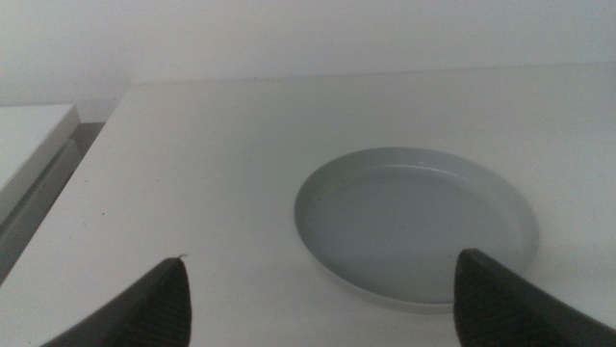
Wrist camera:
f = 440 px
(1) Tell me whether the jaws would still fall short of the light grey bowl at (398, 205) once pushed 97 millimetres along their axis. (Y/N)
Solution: Y
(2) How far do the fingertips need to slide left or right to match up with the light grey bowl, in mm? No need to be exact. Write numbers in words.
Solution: Right: seventy-four millimetres
